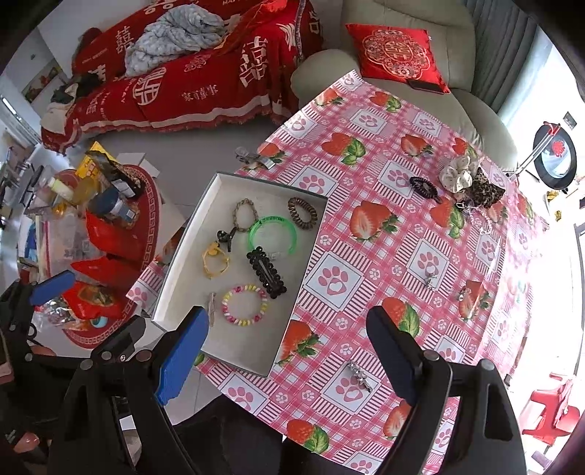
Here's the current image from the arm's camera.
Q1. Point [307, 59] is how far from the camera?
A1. 69.6 cm.

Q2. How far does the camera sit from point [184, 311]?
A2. 35.8 cm.

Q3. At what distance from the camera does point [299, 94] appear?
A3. 68.5 cm.

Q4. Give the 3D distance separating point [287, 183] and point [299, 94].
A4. 51.8 cm.

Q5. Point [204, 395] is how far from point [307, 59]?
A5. 152.9 cm.

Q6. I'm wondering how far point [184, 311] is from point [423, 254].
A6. 44.2 cm.

